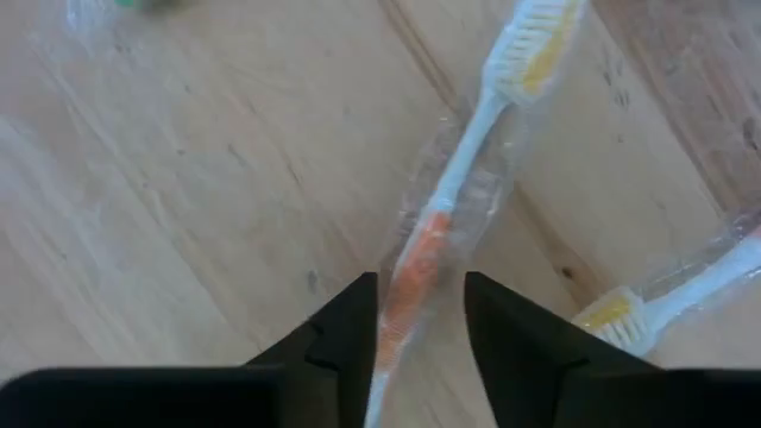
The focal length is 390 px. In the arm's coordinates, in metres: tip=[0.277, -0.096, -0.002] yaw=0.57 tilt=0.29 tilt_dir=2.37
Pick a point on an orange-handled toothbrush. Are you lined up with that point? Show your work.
Orange-handled toothbrush: at (442, 224)
Where the gripper would land: (418, 279)
Gap right in the picture ≈ 0.007 m
Gap up in the picture ≈ 0.017 m
Picture right, in the arm's axes = (cos(yaw), sin(yaw)) = (cos(0.57), sin(0.57)) = (0.842, 0.540)
Picture up, in the arm's axes = (-sin(yaw), cos(yaw)) = (-0.540, 0.842)
Move = gap right × picture right + gap up × picture up = 0.007 × (0.842, 0.540) + 0.017 × (-0.540, 0.842) = (-0.003, 0.018) m
Goal = tip + move = (0.277, -0.096) + (-0.003, 0.018) = (0.274, -0.078) m
Distance to move = √((-0.003)² + 0.018²) = 0.018 m
Lined up (within 0.02 m)? 0.018 < 0.02, so yes
